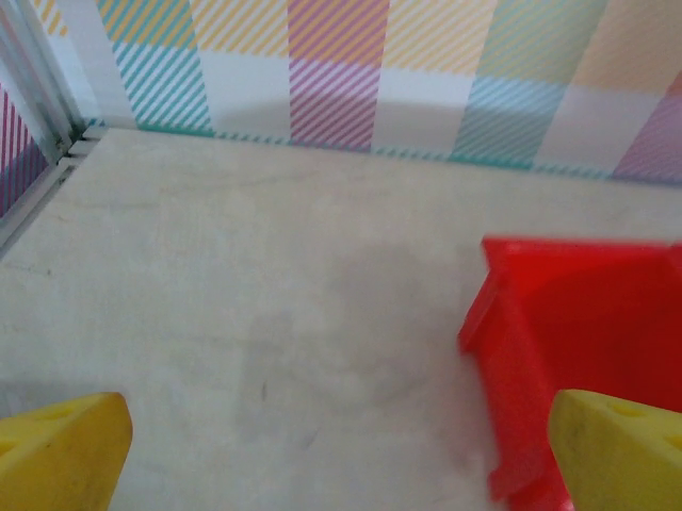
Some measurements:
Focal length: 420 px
* **viewer distance to pixel column 227, row 443:** 9.6 inches
* **shallower of pixel column 482, row 412 and pixel column 541, row 18:** pixel column 482, row 412
* **pixel column 611, row 163 distance to camera:** 17.2 inches
